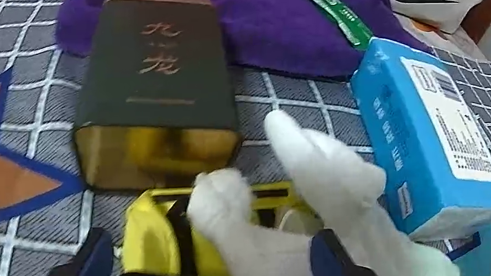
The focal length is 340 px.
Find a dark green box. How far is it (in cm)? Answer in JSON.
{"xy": [157, 122], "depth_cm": 14.6}
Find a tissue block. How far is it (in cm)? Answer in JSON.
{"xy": [445, 189], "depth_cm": 16.7}
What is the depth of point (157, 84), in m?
0.159
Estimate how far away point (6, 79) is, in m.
0.221
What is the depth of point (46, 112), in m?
0.208
